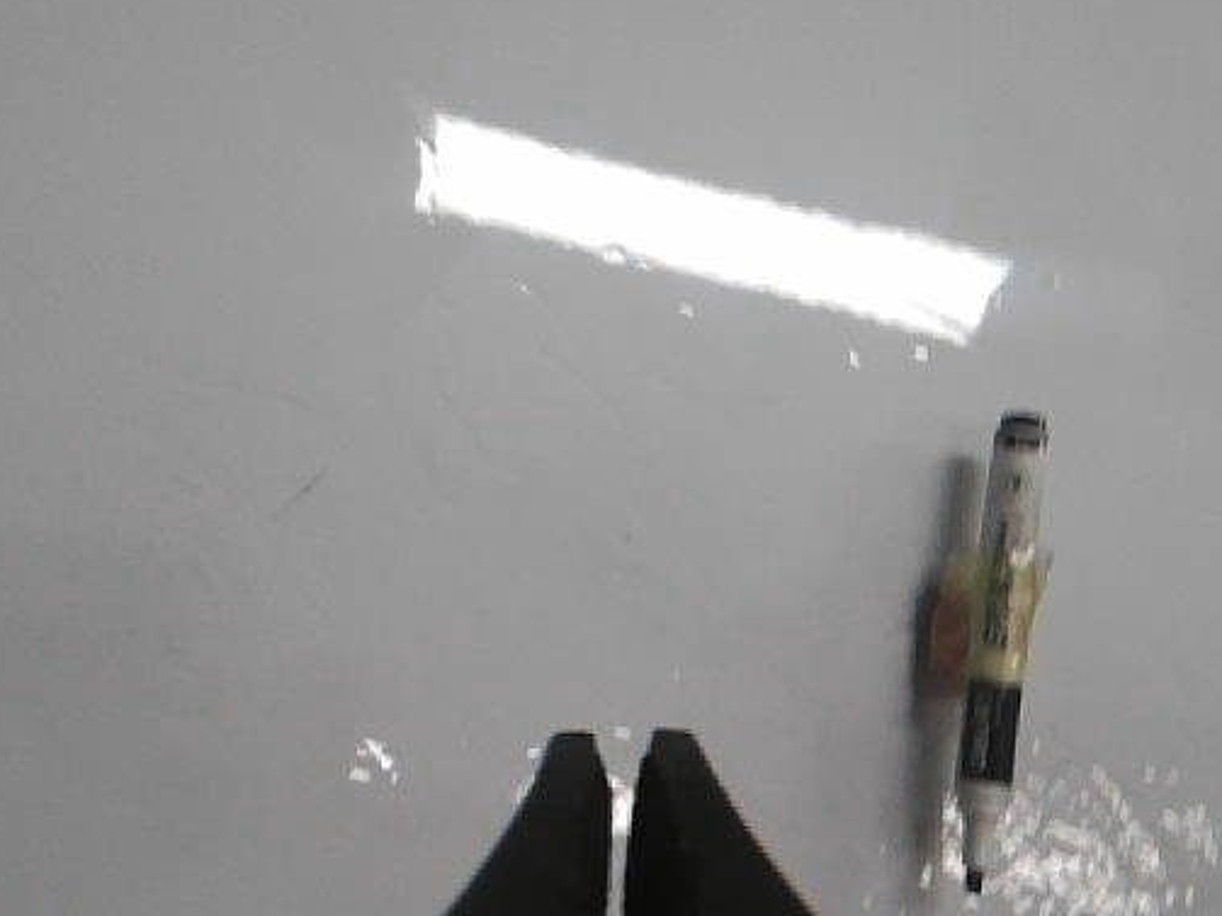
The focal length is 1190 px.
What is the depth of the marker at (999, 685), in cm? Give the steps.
Actual size ≈ 13.0 cm
Edges: (979, 893), (1026, 414)
Size in pixels = √((1026 − 979)² + (893 − 414)²) = 481 px
Distance = focal length × actual size ÷ size in pixels = 1190 × 13.0 ÷ 481 = 32.2 cm
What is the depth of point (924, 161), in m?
0.39
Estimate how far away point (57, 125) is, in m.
0.31
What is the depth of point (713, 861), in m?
0.09
